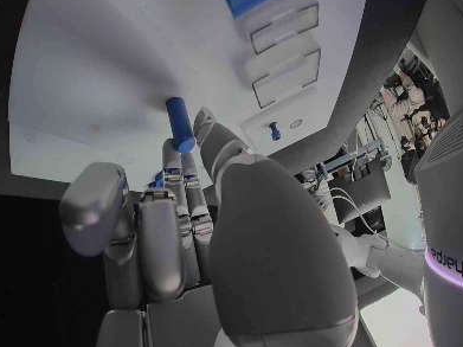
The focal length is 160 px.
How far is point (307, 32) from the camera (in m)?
0.091
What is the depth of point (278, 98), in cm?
18.5
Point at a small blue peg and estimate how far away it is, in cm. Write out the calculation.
Location: (179, 122)
Opposite edges: (173, 97), (187, 153)
Span in the image = sqrt((187 - 173)**2 + (153 - 97)**2) = 58 px
Real span ~ 4.5 cm
Distance from the camera = focal length * real span / span in the image = 160 * 4.5 / 58 = 12.4 cm
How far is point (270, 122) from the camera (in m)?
0.216
